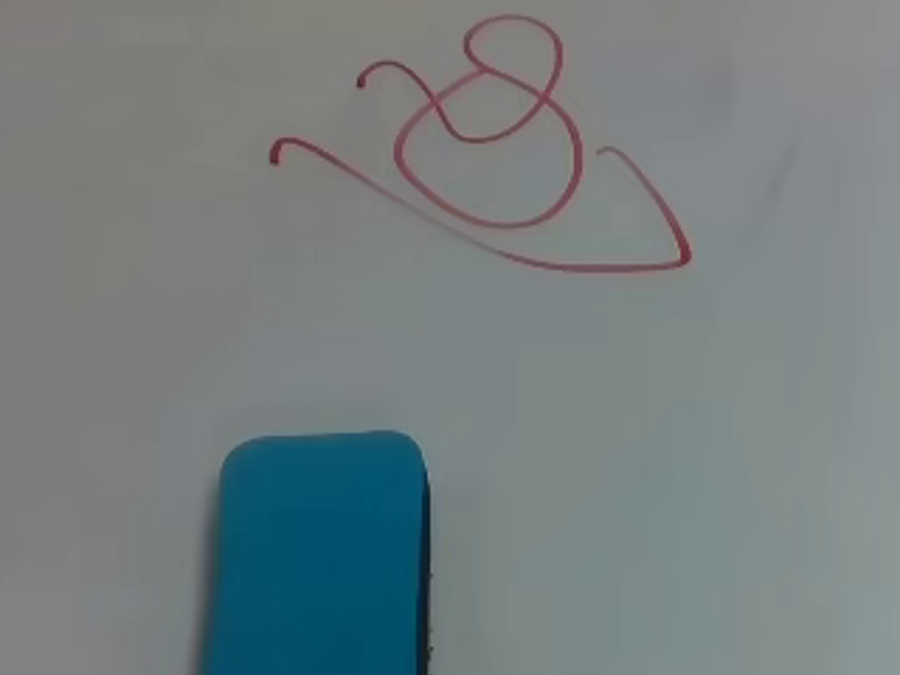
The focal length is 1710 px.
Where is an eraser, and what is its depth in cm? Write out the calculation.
Position in the image: (313, 651)
Endpoints: (201, 650), (429, 659)
Span in the image = √((429 - 201)² + (659 - 650)²) = 228 px
True span ≈ 6.0 cm
Depth = focal length · true span / span in the image = 1710 · 6.0 / 228 = 45.0 cm
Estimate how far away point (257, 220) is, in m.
0.571
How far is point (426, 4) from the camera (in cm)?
64.8
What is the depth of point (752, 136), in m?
0.600
